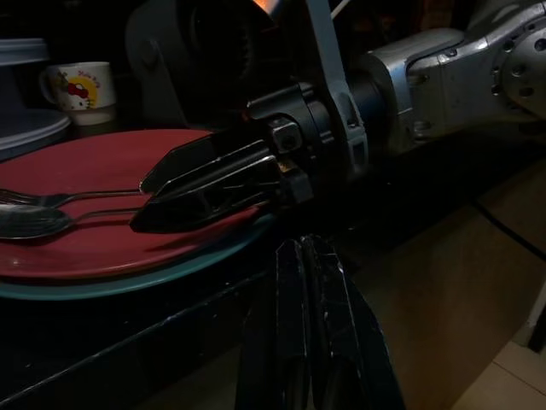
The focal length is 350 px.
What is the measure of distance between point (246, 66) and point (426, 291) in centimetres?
37.9

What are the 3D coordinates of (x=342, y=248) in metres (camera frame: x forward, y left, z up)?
(0.235, -0.046, -0.031)

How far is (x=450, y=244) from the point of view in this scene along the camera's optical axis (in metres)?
0.418

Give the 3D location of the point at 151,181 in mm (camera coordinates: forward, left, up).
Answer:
(196, 70, 12)

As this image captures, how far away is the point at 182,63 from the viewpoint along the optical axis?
39.6cm

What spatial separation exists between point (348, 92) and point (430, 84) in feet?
0.170

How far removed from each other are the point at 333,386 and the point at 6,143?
45.3 cm

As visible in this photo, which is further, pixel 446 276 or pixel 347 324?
pixel 446 276

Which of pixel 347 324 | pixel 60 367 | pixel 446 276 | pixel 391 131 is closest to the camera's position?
pixel 347 324

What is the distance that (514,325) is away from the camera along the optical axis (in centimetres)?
90.3

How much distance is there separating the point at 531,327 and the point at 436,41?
1133 millimetres

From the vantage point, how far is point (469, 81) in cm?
17.6

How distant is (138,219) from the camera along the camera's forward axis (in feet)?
0.522

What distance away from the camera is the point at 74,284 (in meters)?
0.158

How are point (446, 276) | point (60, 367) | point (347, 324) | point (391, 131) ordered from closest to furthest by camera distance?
1. point (347, 324)
2. point (60, 367)
3. point (391, 131)
4. point (446, 276)

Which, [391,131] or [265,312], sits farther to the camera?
[391,131]

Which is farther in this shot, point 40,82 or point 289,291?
point 40,82

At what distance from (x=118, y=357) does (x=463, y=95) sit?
21.2cm

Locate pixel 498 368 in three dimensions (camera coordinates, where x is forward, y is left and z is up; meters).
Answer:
(0.965, -0.630, -0.469)

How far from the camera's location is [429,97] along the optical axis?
18.1cm

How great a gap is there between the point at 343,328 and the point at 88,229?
18.7 centimetres

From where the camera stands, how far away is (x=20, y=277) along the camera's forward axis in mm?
154

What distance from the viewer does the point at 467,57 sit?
17.1 centimetres
